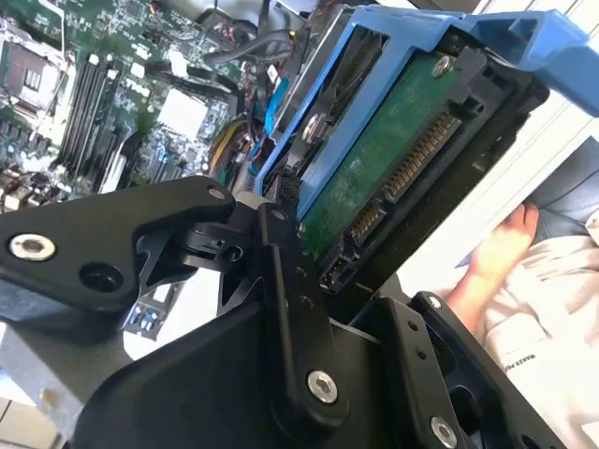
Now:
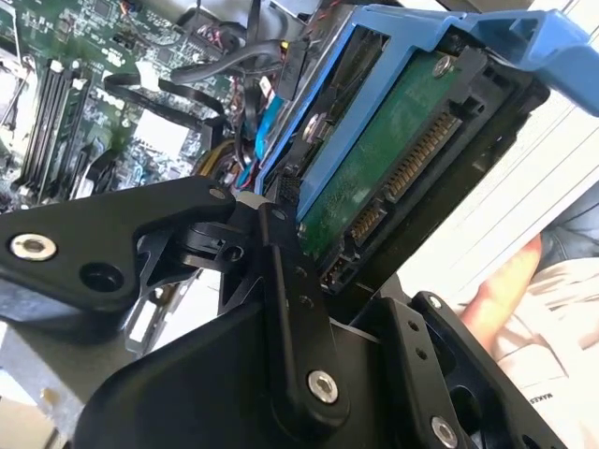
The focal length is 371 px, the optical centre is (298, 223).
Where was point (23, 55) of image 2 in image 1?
[66, 50]
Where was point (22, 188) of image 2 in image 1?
[60, 167]
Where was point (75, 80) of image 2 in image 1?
[109, 71]
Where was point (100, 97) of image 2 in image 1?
[129, 86]
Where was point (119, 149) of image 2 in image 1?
[144, 131]
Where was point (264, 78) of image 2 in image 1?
[271, 66]
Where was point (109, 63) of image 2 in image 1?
[137, 56]
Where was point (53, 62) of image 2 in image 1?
[92, 55]
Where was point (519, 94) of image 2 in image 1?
on the gripper
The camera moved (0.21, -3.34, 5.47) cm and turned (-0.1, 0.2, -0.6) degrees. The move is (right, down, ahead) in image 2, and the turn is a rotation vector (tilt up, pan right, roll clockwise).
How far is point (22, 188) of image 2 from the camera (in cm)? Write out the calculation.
Match in image 1: (60, 167)
Lens distortion: small
Corrected for the turn = (60, 167) rotated by (0.1, -0.2, 0.6) degrees = (59, 164)
Parallax in x = 59 - 22 = 37 px
Pixels from centre = 59 - 298 = -239 px
Depth = (focal length * move right - pixels from centre * move ahead) / parallax = (371 * 0.21 - (-239) * 5.47) / 37 = (77.91 - (-1307.33)) / 37 = 1385.24 / 37 = 37.4 cm
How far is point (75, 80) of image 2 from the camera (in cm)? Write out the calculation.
Match in image 1: (109, 71)
Lens distortion: small
Corrected for the turn = (109, 71) rotated by (0.1, -0.2, 0.6) degrees = (109, 68)
Parallax in x = 109 - 75 = 34 px
Pixels from centre = 109 - 298 = -189 px
Depth = (focal length * move right - pixels from centre * move ahead) / parallax = (371 * 0.21 - (-189) * 5.47) / 34 = (77.91 - (-1033.83)) / 34 = 1111.74 / 34 = 32.7 cm
